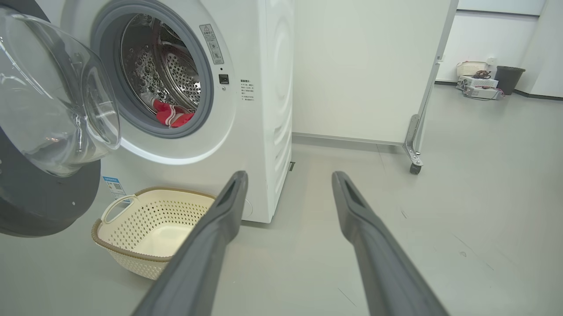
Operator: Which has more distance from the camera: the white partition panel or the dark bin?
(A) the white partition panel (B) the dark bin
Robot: (B)
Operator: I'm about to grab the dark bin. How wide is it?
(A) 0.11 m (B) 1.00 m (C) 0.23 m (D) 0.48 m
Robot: (C)
